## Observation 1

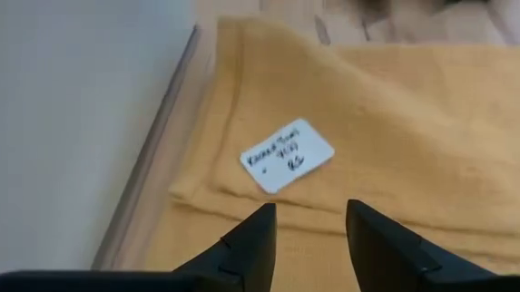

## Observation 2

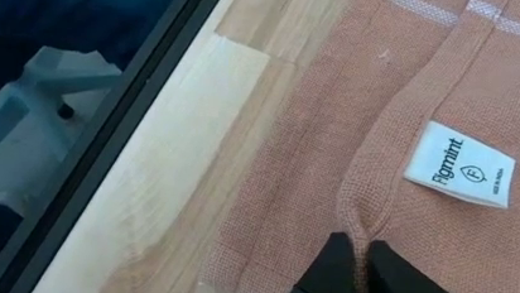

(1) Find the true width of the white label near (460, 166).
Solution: approx. 3.4 cm
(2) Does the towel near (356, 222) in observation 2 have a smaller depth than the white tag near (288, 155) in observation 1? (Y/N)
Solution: Y
